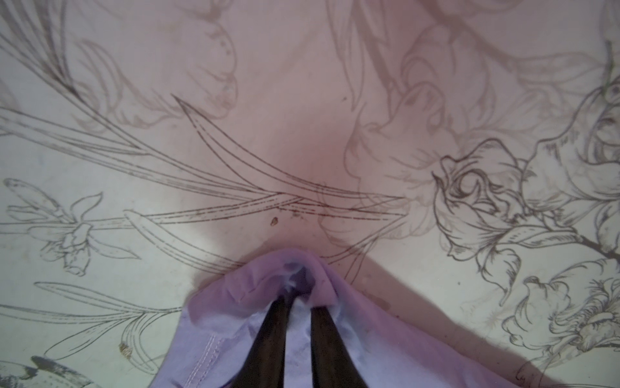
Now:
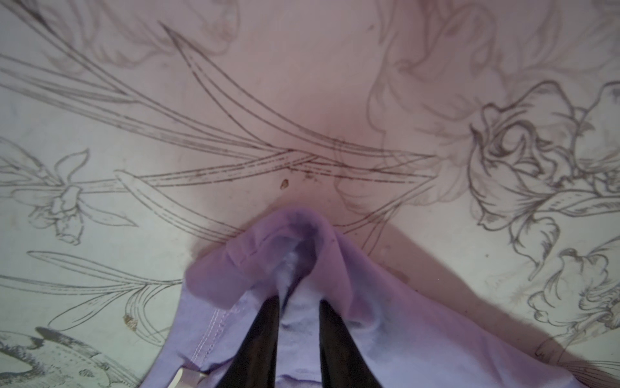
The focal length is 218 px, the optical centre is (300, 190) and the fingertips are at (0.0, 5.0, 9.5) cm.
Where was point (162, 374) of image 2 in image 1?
out of view
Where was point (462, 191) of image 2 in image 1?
[431, 227]
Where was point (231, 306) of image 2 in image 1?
[227, 332]
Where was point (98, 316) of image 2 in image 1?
[94, 345]
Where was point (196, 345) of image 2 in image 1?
[190, 372]
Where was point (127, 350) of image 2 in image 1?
[119, 378]
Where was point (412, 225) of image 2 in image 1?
[388, 256]
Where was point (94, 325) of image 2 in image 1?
[89, 354]
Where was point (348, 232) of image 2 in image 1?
[332, 263]
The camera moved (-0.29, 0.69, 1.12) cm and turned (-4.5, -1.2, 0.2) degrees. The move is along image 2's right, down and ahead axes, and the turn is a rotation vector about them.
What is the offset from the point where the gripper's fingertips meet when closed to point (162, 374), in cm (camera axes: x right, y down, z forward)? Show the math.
Same point in image 1: out of view, so can't triangulate
Depth: about 12.1 cm
Right of the camera: about -7.6 cm
Down from the camera: about 9.6 cm
From the fingertips = (right, down, depth) - fingertips = (-7.6, 9.6, 12.1) - (0.0, 5.0, 9.5) = (-7.6, 4.6, 2.6) cm
Between the fingers? no
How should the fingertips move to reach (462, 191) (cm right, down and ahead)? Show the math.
Same point in image 1: (431, 227)
Lens distortion: small
With the camera's turn undone = (431, 227) rotated by (4.5, 1.2, -0.2) degrees = (436, 209)
Shift in x = 436 - 462 = -26 px
Pixels from centre = 436 - 300 = 136 px
Depth = (focal length * move right - pixels from centre * move ahead) / shift = (218 * (-0.29) - 136 * 1.12) / (-26) = (-63.22 - 152.32) / (-26) = -215.54 / (-26) = 8.3 cm
Right of the camera = (x - centre x) * depth / focal length = (462 - 300) * 8.3 / 218 = 6.2 cm
Down from the camera = (y - centre y) * depth / focal length = (191 - 190) * 8.3 / 218 = 0.0 cm
From the fingertips = (right, down, depth) - fingertips = (6.2, 0.0, 8.3) - (0.0, 5.0, 9.5) = (6.2, -5.0, -1.2) cm
Between the fingers? no
